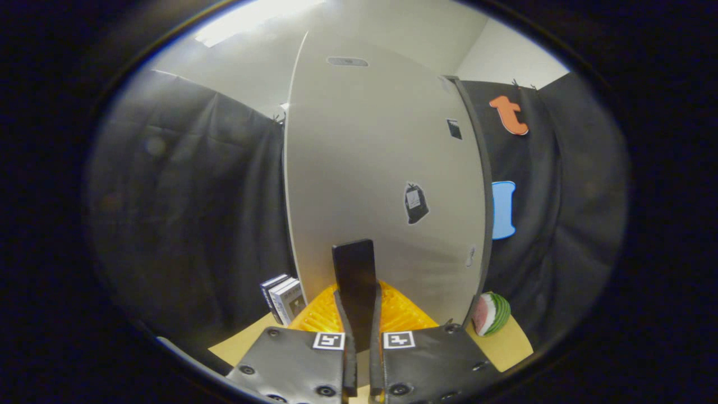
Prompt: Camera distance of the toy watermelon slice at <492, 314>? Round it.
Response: 44 cm

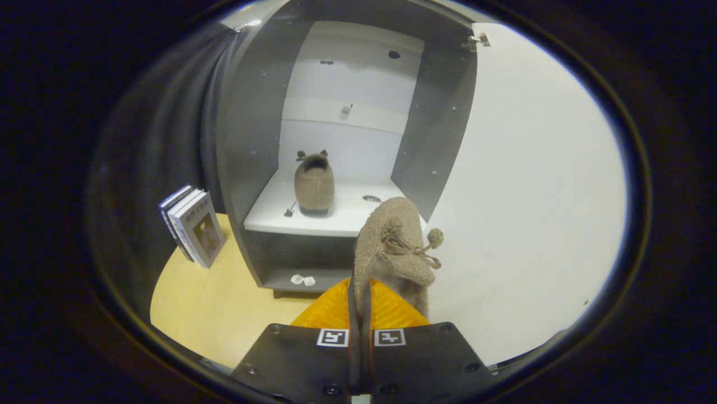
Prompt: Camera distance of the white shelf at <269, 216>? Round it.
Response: 26 cm

